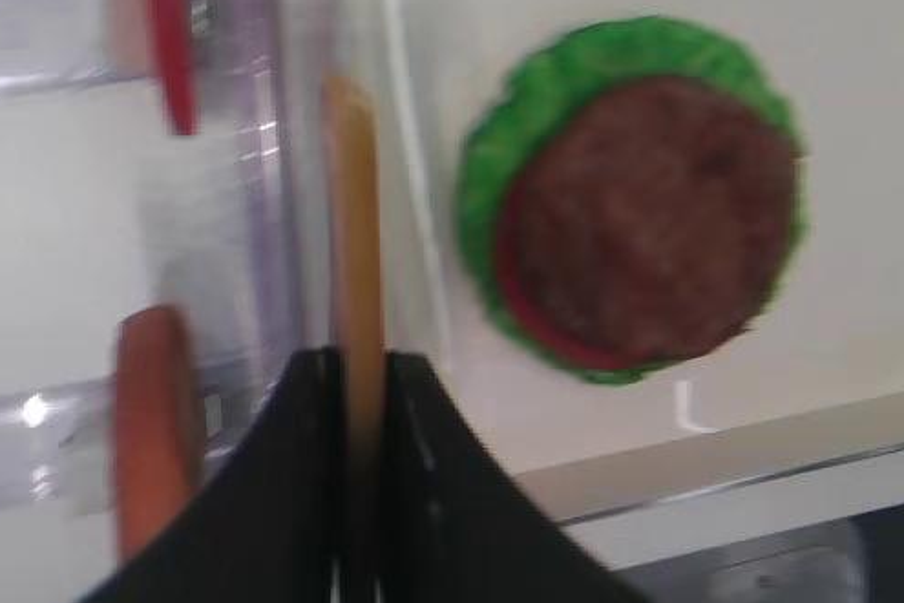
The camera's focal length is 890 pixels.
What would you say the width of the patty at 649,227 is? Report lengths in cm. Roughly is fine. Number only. 9
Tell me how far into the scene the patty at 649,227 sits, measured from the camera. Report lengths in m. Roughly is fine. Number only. 0.27
